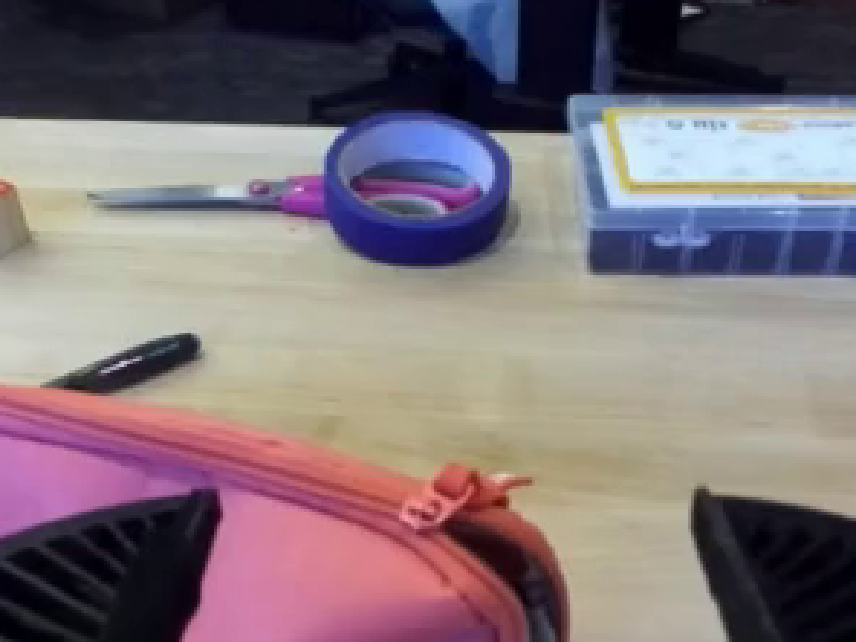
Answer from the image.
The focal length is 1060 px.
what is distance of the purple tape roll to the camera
about 20.2 inches
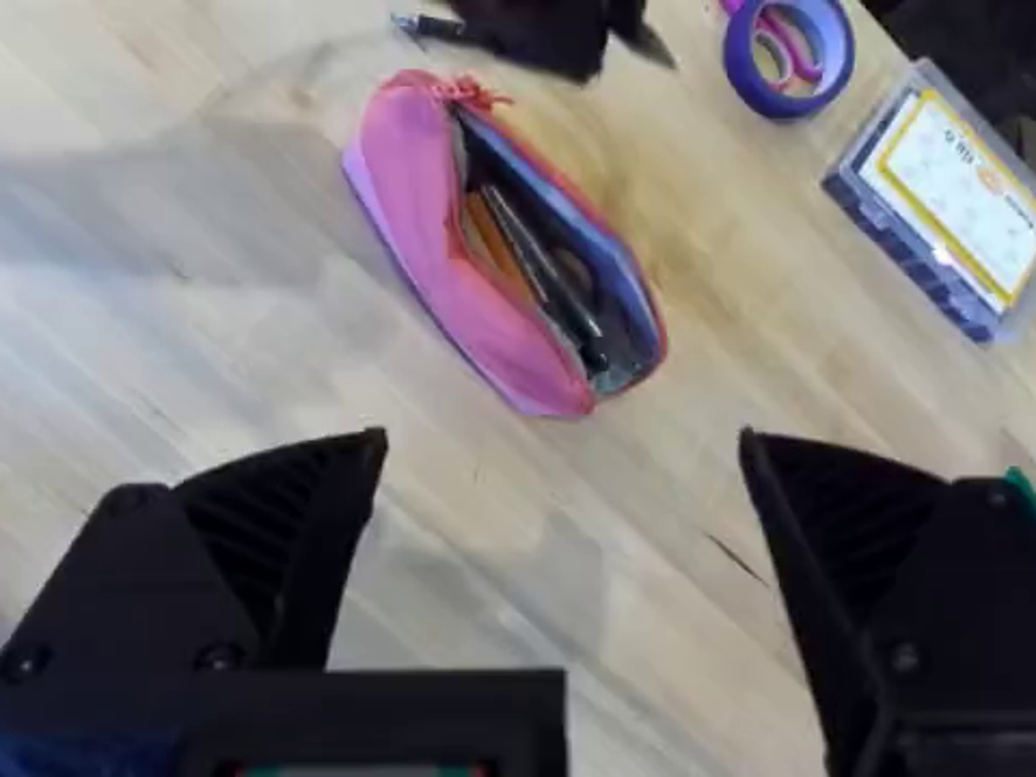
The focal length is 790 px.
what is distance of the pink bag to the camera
about 16.4 inches
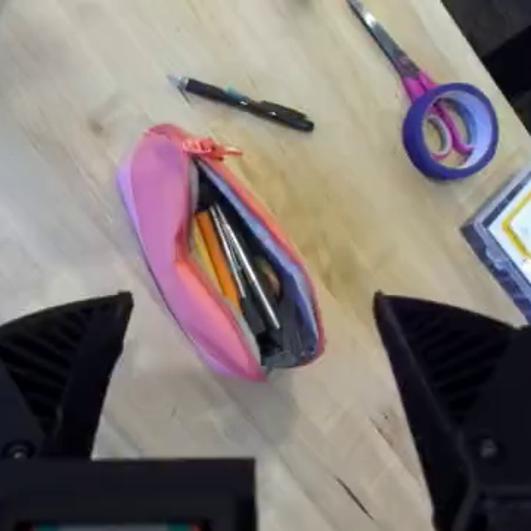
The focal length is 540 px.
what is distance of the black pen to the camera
about 20.0 inches
